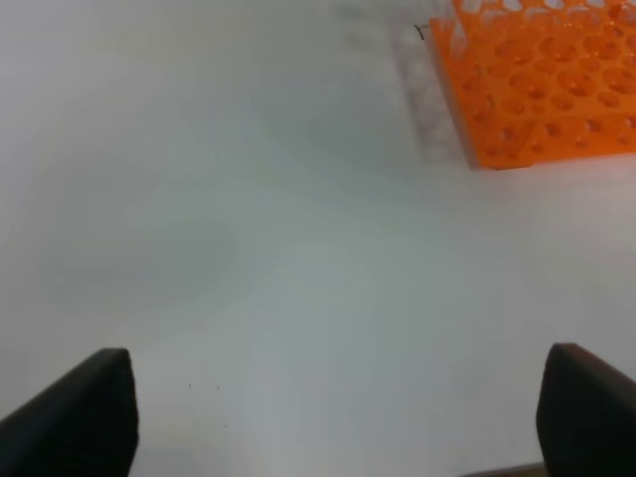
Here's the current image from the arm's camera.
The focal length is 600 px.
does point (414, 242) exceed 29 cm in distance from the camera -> Yes.
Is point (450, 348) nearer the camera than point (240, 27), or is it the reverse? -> Point (450, 348).
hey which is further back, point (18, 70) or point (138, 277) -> Point (18, 70).
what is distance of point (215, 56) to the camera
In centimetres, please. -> 53.6 cm.
